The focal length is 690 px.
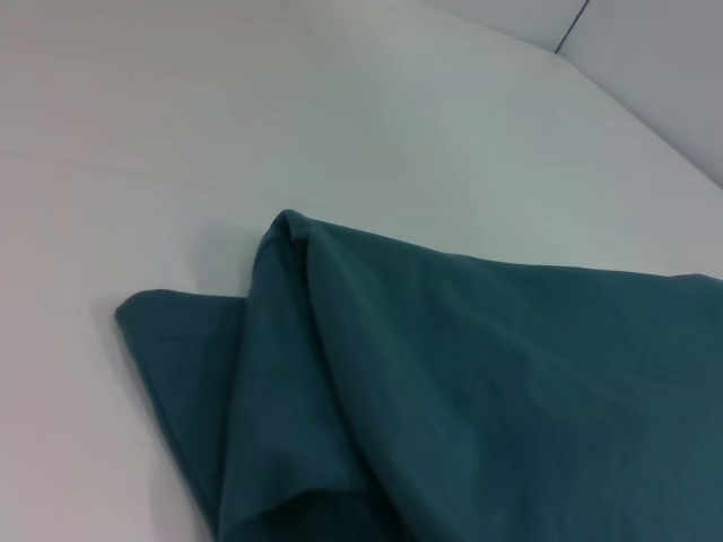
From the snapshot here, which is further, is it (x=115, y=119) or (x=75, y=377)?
(x=115, y=119)

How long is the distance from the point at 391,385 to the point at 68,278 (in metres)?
0.145

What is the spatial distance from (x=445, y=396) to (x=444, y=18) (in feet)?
2.691

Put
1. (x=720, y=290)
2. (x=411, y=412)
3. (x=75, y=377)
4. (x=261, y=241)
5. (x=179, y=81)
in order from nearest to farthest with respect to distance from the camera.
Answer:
(x=75, y=377) < (x=411, y=412) < (x=261, y=241) < (x=179, y=81) < (x=720, y=290)

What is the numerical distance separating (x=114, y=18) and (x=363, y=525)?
0.411 metres

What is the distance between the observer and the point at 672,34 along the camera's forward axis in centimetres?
103.5

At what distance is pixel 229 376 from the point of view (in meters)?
0.276

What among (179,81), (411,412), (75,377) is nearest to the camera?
(75,377)

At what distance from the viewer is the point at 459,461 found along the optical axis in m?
0.293

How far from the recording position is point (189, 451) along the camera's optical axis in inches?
9.49

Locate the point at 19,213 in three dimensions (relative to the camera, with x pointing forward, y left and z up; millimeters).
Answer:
(299, 144, 27)

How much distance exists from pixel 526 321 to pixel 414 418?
0.464 feet

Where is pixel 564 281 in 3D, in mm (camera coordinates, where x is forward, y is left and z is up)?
(480, -146, -4)

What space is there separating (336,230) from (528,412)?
146 mm

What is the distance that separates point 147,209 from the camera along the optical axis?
33.9cm

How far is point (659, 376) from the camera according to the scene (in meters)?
0.430

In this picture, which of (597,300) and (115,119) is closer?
(115,119)

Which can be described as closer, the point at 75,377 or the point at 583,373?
the point at 75,377

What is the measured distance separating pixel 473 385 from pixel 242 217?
0.150 m

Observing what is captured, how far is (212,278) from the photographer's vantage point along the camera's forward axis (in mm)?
320

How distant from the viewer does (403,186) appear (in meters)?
0.492

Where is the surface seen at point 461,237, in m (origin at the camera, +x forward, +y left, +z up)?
(0.467, -0.073, 0.026)

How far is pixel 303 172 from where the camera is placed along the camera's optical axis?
441 mm
